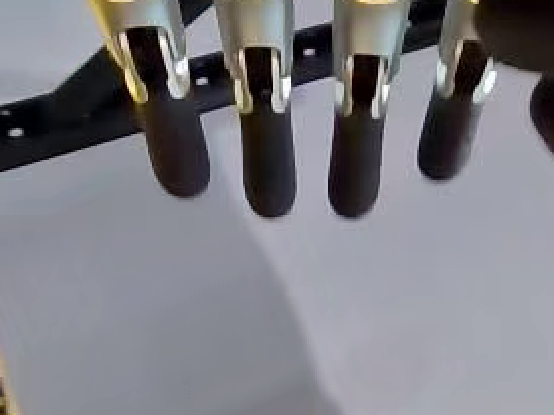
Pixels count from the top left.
Q1. Compared with pixel (451, 130), is pixel (379, 45) farther from the camera?
A1. No.

Q2. Please determine whether pixel (478, 33) is closer to the camera than pixel (140, 75).
A2. Yes.

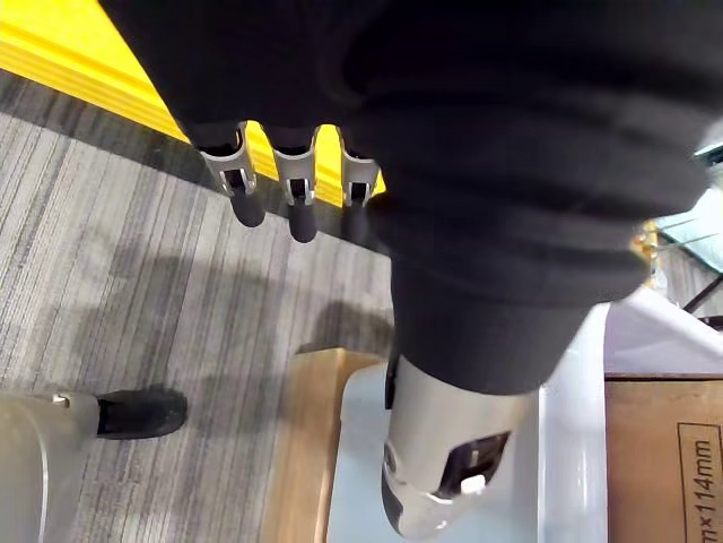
Q3. Compared with pixel (144, 39), is pixel (244, 473) farther from the camera?
A3. Yes.

Q4. Please determine whether pixel (131, 371) is closer to the camera than pixel (540, 190).
A4. No.

